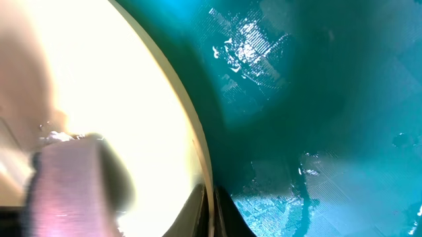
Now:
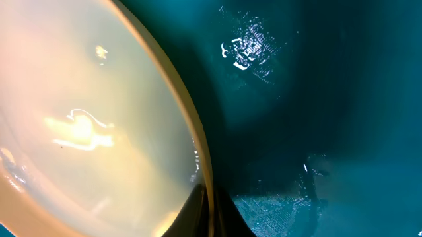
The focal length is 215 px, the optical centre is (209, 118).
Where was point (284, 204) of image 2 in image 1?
[278, 204]
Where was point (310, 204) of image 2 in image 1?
[302, 203]
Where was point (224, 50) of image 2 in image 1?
[215, 51]
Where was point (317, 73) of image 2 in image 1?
[307, 74]
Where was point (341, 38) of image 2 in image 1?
[329, 39]
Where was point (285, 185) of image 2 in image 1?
[278, 184]
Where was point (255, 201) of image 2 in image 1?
[248, 201]
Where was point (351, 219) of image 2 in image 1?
[343, 218]
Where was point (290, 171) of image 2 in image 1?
[282, 170]
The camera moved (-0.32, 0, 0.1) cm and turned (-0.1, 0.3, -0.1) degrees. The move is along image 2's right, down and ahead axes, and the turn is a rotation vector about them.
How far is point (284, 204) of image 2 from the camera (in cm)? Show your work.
In image 1: (278, 204)
Lens distortion: small
Without the rotation = (278, 204) rotated by (0.1, -0.3, 0.1) degrees = (277, 204)
Parallax in x = 277 - 284 = -7 px, too small to triangulate
Depth by eye ~ 8.9 cm
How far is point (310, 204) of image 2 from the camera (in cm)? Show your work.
In image 1: (302, 203)
Lens distortion: small
Without the rotation = (302, 203) rotated by (0.1, -0.3, 0.1) degrees = (300, 203)
Parallax in x = 300 - 310 = -10 px
Pixels from centre = 300 - 209 = 91 px
Depth = (focal length * move right - pixels from centre * move ahead) / parallax = (215 * (-0.32) - 91 * 0.1) / (-10) = (-68.8 - 9.1) / (-10) = -77.9 / (-10) = 7.8 cm
